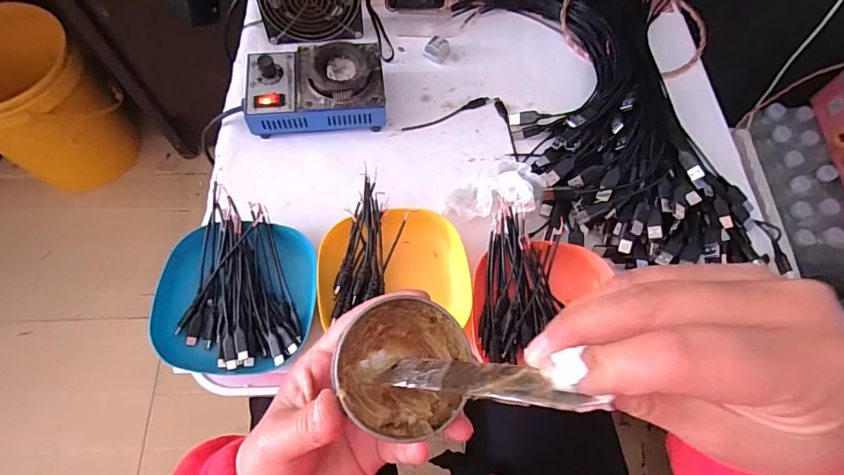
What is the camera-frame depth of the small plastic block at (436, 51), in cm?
56.6
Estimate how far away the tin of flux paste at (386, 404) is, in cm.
21.5
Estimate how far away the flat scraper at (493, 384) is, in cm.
18.4
